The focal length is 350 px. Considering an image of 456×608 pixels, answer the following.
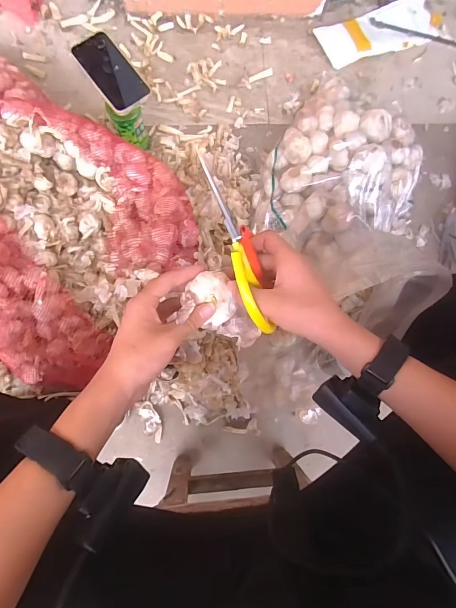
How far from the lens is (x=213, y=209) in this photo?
75.1cm

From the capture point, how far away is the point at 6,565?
245mm

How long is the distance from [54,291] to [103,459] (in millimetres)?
371

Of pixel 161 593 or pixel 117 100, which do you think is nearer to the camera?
pixel 161 593

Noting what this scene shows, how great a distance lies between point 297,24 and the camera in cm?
91.9

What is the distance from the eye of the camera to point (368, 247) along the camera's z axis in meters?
0.645

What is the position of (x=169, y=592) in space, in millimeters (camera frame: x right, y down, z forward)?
(-55, 270, 332)

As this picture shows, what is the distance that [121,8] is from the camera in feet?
2.872

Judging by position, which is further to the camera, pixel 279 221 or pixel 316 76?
pixel 316 76

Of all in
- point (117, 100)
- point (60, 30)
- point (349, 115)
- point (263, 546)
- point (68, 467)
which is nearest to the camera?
point (68, 467)

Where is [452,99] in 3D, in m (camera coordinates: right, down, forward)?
(0.592, -0.539, 0.933)

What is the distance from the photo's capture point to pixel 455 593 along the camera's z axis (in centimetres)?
29.5

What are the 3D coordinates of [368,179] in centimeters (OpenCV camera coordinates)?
(27.5, -24.3, 69.5)

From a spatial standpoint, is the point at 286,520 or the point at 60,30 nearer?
the point at 286,520

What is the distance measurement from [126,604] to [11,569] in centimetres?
12.1

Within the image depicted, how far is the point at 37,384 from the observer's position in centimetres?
73.5

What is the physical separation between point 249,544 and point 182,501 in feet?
0.738

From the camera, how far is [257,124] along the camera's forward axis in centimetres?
89.1

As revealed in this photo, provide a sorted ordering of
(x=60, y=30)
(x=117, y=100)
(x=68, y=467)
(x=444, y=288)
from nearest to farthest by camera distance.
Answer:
(x=68, y=467) → (x=444, y=288) → (x=117, y=100) → (x=60, y=30)

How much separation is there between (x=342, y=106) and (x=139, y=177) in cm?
45.9

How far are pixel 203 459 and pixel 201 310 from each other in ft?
1.691

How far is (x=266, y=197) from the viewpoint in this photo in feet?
2.457

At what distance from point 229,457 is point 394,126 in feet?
2.520
